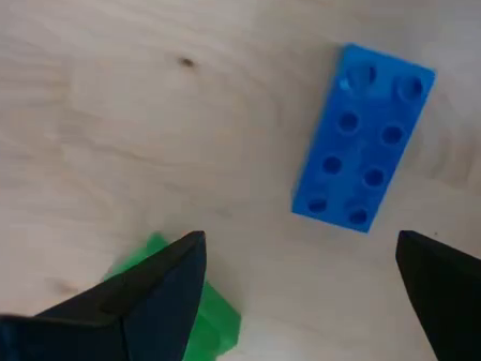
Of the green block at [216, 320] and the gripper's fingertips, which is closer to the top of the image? The gripper's fingertips.
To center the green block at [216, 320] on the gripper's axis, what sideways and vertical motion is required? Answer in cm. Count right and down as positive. -3.4, 5.9
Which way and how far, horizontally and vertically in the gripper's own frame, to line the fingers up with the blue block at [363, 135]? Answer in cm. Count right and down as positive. 2.2, -3.0
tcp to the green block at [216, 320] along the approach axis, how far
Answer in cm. 3.1
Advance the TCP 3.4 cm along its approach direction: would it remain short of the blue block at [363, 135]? No.
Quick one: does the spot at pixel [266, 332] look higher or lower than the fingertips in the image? Lower.
